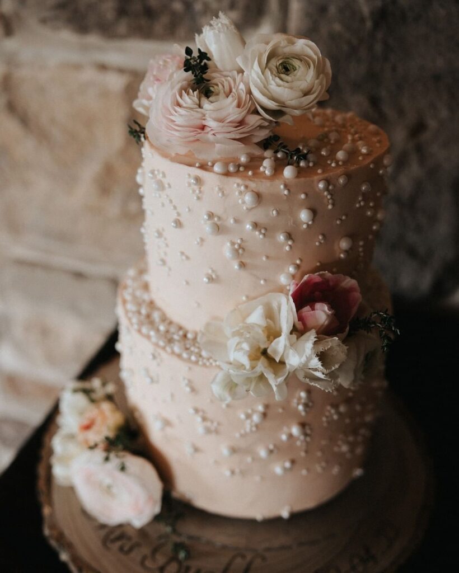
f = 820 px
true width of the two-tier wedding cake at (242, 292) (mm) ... 170
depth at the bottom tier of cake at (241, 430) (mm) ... 562
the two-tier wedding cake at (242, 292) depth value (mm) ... 530
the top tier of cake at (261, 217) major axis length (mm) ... 165
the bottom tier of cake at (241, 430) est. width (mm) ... 206
